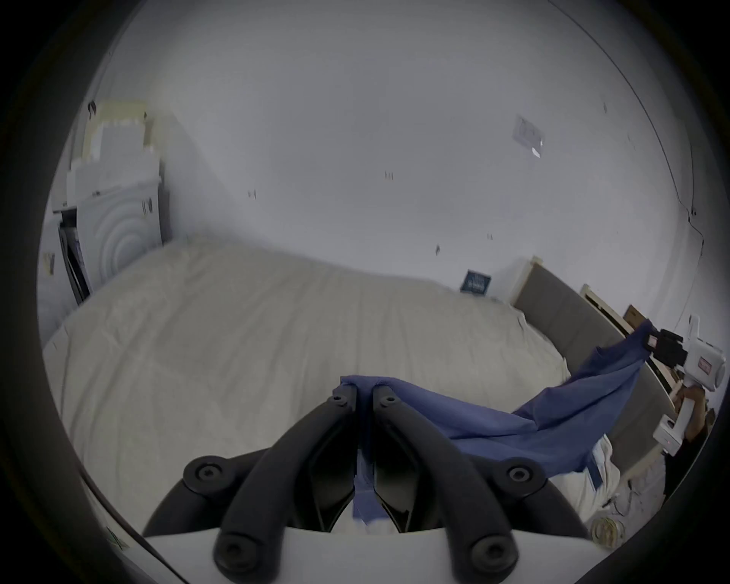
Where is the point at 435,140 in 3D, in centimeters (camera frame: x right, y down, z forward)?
(31.9, -69.3, 78.4)

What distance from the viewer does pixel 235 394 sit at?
361 millimetres

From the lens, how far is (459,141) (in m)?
0.78

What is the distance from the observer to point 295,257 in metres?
1.00

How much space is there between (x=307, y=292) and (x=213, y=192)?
0.80 metres

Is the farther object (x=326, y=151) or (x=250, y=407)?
(x=326, y=151)

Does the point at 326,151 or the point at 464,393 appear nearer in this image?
the point at 464,393

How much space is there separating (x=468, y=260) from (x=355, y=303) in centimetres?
71.0

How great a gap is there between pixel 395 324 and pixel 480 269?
0.72m

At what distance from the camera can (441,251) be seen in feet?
3.47

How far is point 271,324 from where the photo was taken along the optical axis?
561 millimetres

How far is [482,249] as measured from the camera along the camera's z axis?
105.0 centimetres

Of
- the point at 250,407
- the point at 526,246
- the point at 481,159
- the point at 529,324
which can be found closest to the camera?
the point at 250,407

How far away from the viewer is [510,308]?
1.04 metres

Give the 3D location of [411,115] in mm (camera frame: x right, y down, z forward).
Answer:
(202, -784, 730)

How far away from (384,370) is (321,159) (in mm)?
888

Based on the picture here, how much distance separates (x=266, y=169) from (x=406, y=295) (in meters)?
0.88

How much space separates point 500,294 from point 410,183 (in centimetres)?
87.7

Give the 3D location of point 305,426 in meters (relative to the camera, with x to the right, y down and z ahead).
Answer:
(-0.023, 0.051, 0.070)

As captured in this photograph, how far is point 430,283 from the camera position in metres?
1.09

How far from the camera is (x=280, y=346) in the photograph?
0.51 meters

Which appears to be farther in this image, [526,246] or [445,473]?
[526,246]

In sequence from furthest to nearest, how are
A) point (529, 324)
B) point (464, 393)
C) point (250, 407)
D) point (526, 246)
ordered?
point (526, 246) → point (529, 324) → point (464, 393) → point (250, 407)
